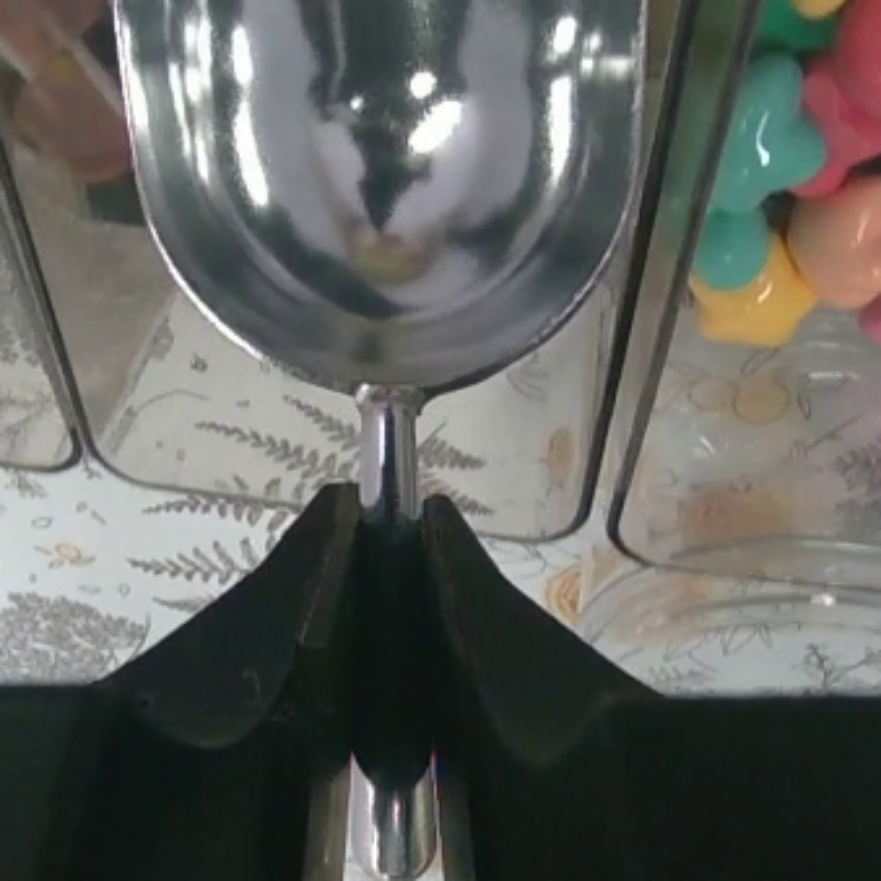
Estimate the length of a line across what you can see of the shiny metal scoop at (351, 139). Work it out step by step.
Physical span ≈ 5.5 cm
Endpoints: (136, 139), (635, 139)
Span in the image = 635 - 136 = 499 px
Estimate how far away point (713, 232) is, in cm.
15.6
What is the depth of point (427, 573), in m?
0.12
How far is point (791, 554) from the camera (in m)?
0.24
